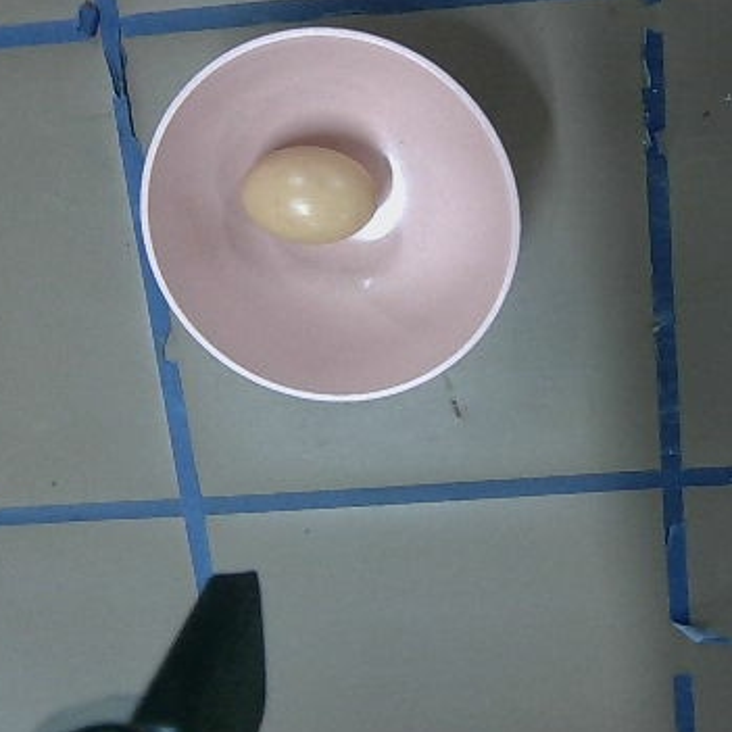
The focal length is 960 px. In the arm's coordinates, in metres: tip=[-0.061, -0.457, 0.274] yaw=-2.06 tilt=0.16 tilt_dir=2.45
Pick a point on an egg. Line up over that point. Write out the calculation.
Egg: at (305, 192)
Spot straight below the gripper: (524, 240)
Offset right in the picture ≈ -0.090 m
Offset up in the picture ≈ 0.016 m
Picture right, in the arm's axes = (cos(yaw), sin(yaw)) = (cos(-2.06), sin(-2.06)) = (-0.470, -0.883)
Picture up, in the arm's axes = (-sin(yaw), cos(yaw)) = (0.883, -0.470)
Move = offset right · picture right + offset up · picture up = -0.090 · (-0.470, -0.883) + 0.016 · (0.883, -0.470) = (0.056, 0.072) m
Goal = tip + move = (-0.061, -0.457) + (0.056, 0.072) = (-0.005, -0.385) m
Distance to move = √(0.056² + 0.072²) = 0.091 m
Lined up before moving (within 0.02 m)? 0.091 ≥ 0.02, so no
